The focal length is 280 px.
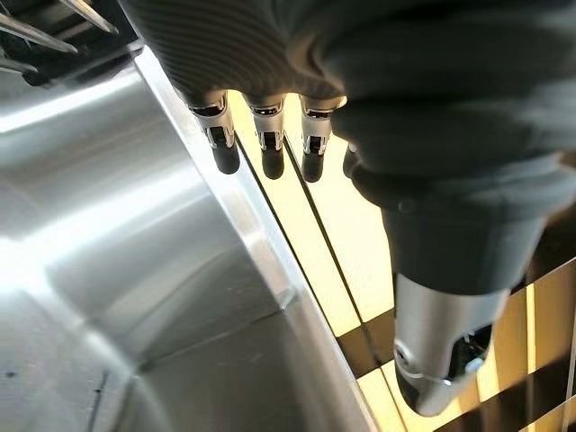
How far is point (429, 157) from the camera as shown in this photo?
0.051 meters

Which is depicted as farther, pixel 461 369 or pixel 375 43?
pixel 461 369

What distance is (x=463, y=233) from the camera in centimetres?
5.5

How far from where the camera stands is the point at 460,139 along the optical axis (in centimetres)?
4.7

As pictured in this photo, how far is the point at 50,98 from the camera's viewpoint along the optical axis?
209 mm

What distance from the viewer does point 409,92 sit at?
0.048m

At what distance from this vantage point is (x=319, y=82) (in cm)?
8.2

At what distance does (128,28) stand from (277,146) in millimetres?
129

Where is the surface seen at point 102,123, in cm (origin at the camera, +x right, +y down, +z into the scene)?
(-15.2, -8.6, 22.6)

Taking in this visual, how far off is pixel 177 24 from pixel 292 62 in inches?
1.15

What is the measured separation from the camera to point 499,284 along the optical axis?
0.202 feet

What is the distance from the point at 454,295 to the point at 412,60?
0.049 metres

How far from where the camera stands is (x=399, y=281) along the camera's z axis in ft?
0.239

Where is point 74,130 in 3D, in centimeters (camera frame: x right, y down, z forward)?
(-17.3, -8.1, 22.5)

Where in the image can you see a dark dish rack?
[55, 22]

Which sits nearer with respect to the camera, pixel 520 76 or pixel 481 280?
pixel 520 76

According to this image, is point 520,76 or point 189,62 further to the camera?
point 189,62

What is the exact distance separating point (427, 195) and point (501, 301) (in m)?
0.035
